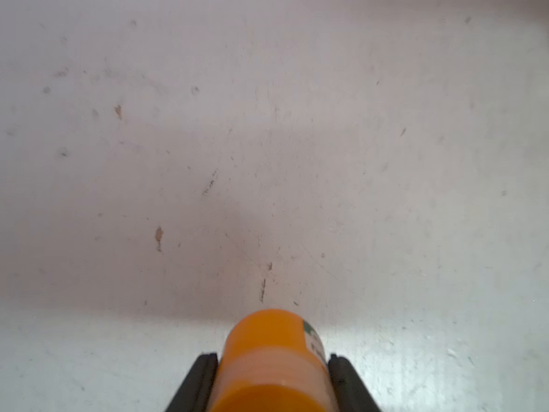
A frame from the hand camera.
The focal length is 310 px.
Tell me which of the orange paint can seen at (272,401) and pixel (460,323) sits nearer to the lens. Reply in plain English.
Of pixel (460,323) and the orange paint can seen at (272,401), the one nearer the lens is the orange paint can seen at (272,401).

is pixel (90,221) further away than 35 cm from cam
no

What is the depth value of pixel (368,312)? Reply in plain English.
The camera sees pixel (368,312) at a depth of 15.0 cm.

What depth would a depth sensor at the camera report for pixel (442,107)? Reply in plain English.
In this image, the depth of pixel (442,107) is roughly 14.8 cm.

